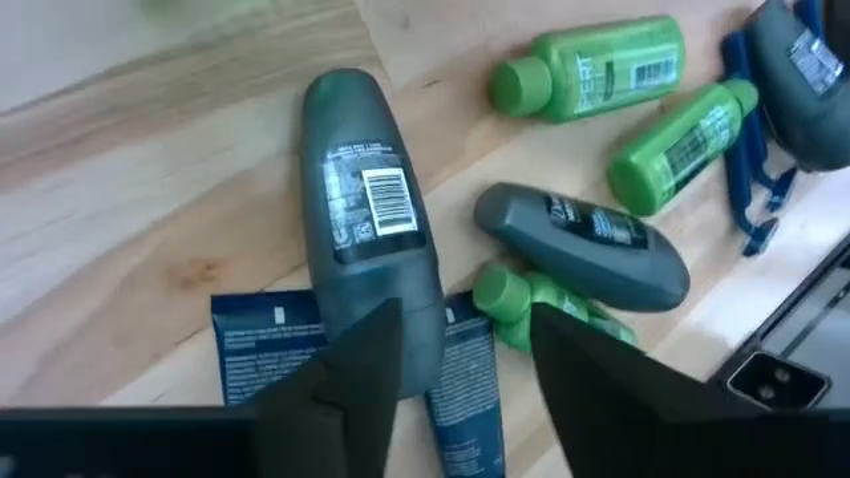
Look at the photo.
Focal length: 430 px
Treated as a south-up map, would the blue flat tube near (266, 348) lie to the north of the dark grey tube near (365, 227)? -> yes
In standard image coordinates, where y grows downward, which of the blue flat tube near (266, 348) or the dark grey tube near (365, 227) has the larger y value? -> the blue flat tube
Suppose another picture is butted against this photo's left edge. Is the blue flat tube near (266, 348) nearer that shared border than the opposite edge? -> yes
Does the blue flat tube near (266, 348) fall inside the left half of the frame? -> yes
